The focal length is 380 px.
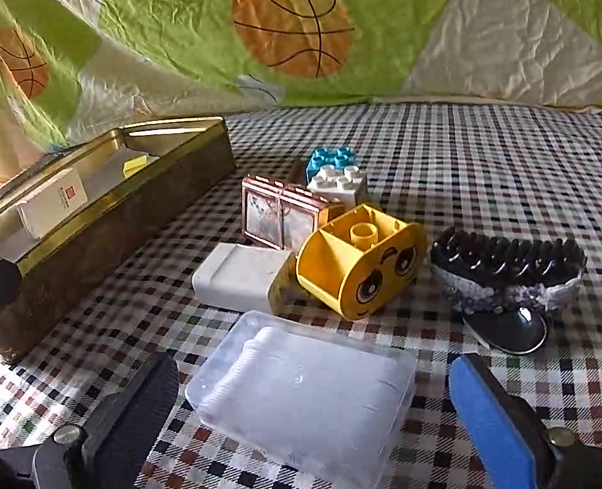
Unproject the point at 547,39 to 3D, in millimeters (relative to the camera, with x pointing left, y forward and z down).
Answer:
(-312, 354, -266)

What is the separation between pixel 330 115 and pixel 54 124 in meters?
0.50

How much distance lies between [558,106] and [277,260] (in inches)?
18.13

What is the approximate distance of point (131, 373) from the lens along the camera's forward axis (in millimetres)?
172

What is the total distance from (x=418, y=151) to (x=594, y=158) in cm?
19.2

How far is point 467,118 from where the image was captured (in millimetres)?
406

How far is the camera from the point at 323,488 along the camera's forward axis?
115 millimetres

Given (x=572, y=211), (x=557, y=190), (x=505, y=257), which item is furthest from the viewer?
(x=557, y=190)

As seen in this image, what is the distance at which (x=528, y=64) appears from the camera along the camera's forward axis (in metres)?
0.38

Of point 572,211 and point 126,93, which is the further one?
point 126,93

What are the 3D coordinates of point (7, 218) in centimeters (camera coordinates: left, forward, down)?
(31.9, 31.8, -3.0)

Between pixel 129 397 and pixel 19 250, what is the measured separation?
31.4 centimetres

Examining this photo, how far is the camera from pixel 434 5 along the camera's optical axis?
0.37 m

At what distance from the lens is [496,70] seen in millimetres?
401

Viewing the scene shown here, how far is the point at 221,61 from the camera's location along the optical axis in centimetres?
47.1

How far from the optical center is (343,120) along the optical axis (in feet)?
1.45

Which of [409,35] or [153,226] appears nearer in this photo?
[153,226]

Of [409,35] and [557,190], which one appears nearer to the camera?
[557,190]

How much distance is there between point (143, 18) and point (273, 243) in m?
0.44

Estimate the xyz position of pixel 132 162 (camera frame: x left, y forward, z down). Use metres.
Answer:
(0.167, 0.343, -0.081)

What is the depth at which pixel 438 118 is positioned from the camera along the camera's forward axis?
421 mm

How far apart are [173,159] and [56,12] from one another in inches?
18.91

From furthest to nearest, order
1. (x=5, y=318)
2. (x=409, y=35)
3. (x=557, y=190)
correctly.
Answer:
(x=409, y=35) → (x=557, y=190) → (x=5, y=318)
